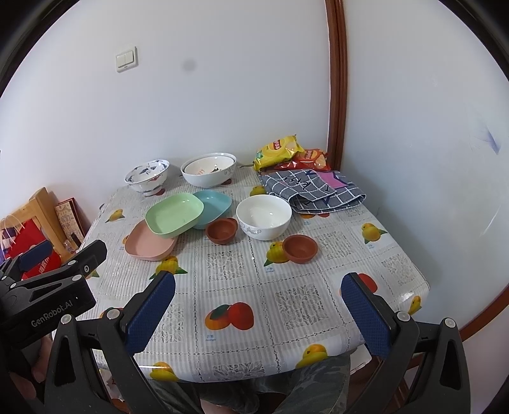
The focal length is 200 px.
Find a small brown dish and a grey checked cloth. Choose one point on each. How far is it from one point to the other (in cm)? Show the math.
Small brown dish: pixel (221, 230), depth ≈ 45.1 cm
Grey checked cloth: pixel (311, 191), depth ≈ 54.2 cm
Offset across the image ≈ 25.9 cm
Depth offset = 54.2 - 45.1 = 9.1 cm
Total distance = sqrt(offset across the image^2 + depth offset^2) = sqrt(25.9^2 + 9.1^2) = 27.5 cm
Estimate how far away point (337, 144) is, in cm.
76.2
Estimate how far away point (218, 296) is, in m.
0.331
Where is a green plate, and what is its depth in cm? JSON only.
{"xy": [177, 213], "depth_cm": 47.2}
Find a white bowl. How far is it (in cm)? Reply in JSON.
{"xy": [264, 216], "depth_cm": 47.5}
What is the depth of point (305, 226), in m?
0.470
